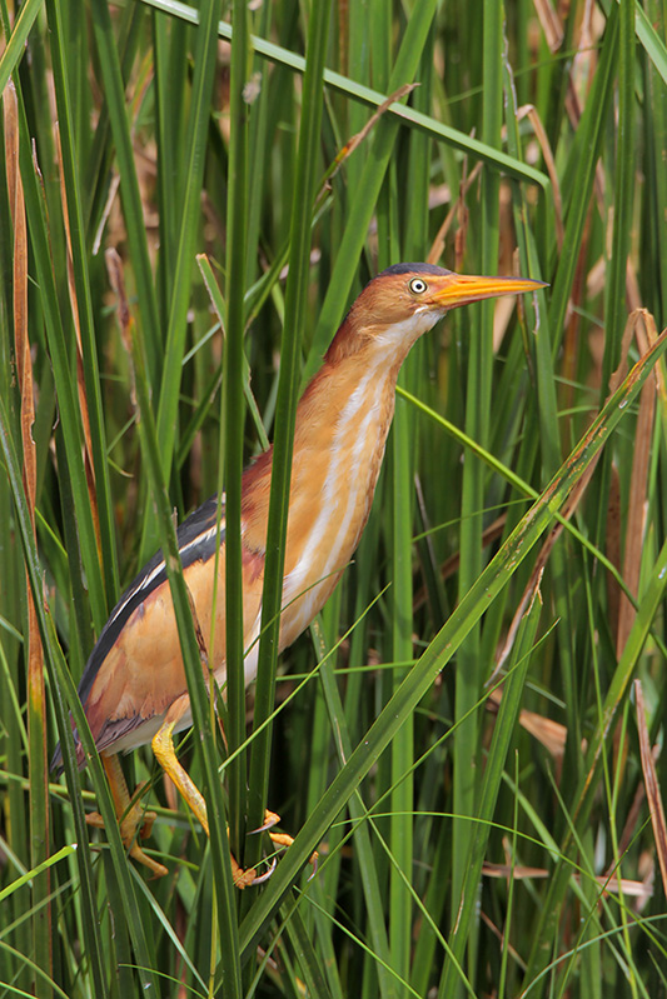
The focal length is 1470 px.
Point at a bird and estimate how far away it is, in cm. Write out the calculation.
Pixel: (312, 548)
Edges: (91, 823), (442, 268)
Span in the image = √((442 - 91)² + (823 - 268)²) = 657 px
True span ≈ 26.0 cm
Depth = focal length × true span / span in the image = 1470 × 26.0 / 657 = 58.2 cm
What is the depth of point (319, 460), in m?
0.585
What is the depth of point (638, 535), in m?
0.643
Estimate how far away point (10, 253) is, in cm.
50.4
